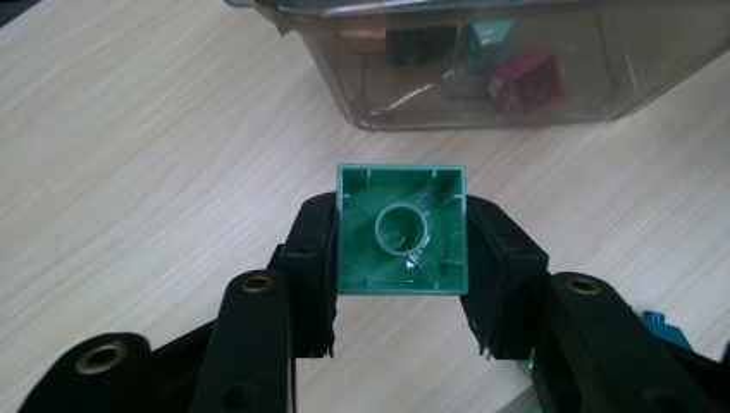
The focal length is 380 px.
At which pixel can you see a square green plastic building brick, and how far away, in millimetres? Answer in JSON. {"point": [402, 231], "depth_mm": 99}
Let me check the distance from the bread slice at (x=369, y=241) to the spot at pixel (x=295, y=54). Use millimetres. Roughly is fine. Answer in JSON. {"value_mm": null}
